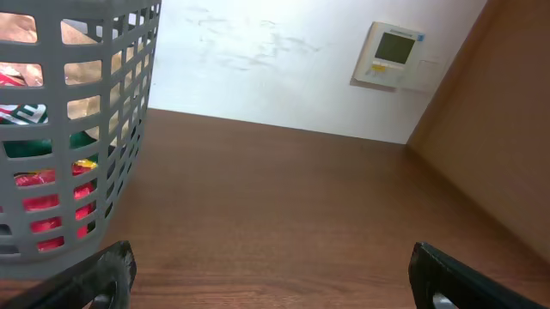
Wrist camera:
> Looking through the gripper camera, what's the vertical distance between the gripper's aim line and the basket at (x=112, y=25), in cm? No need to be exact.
7cm up
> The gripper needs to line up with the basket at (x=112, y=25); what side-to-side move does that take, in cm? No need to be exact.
10cm left
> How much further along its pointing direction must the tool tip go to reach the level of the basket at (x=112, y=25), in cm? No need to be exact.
11cm
